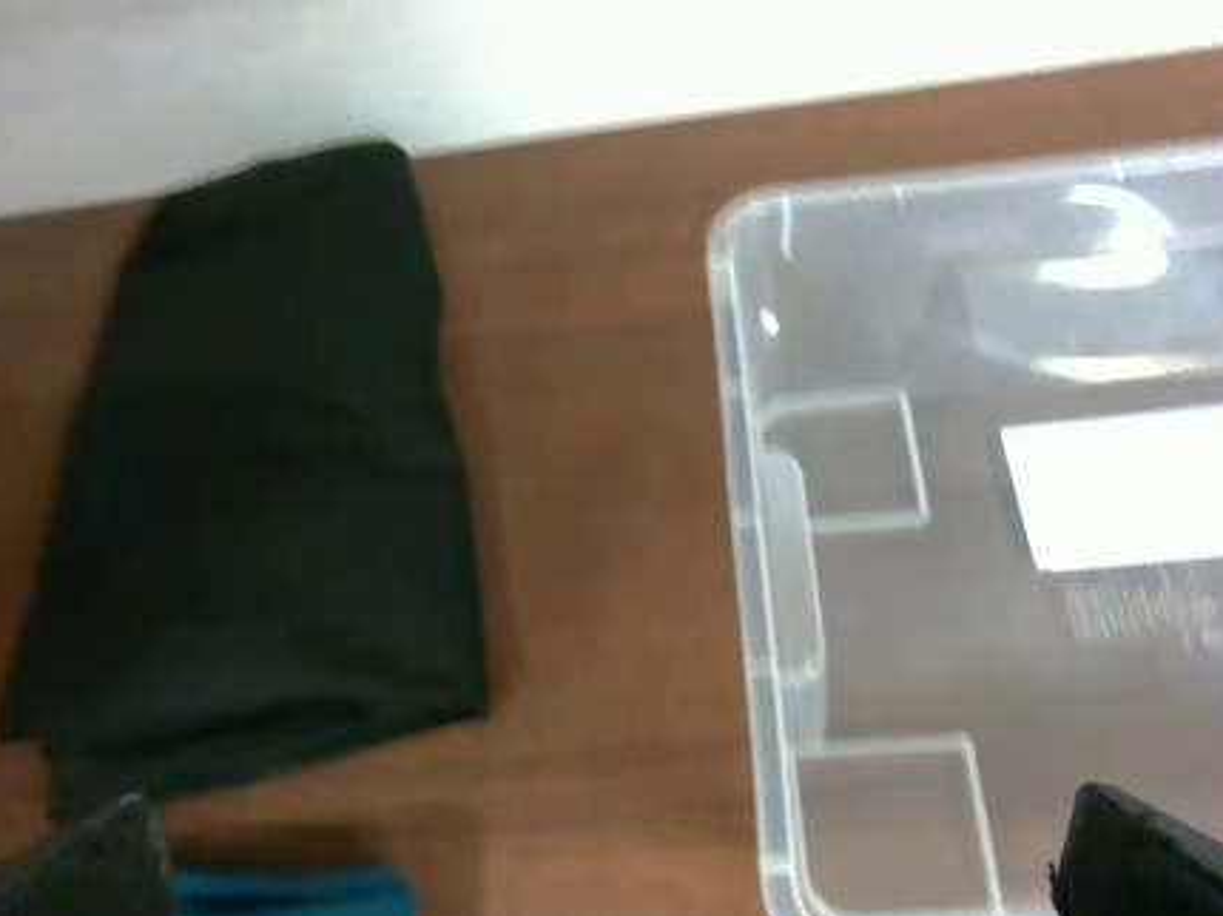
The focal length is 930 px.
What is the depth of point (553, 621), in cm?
44.0
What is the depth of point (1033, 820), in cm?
37.3
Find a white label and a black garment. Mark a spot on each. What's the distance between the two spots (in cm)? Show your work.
White label: pixel (1167, 485), depth ≈ 42.4 cm
Black garment: pixel (251, 638), depth ≈ 40.6 cm
Offset in the image plane ≈ 42.1 cm
Depth offset = 42.4 - 40.6 = 1.8 cm
Distance = sqrt(offset in the image plane^2 + depth offset^2) = sqrt(42.1^2 + 1.8^2) = 42.1 cm
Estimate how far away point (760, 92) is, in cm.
56.0
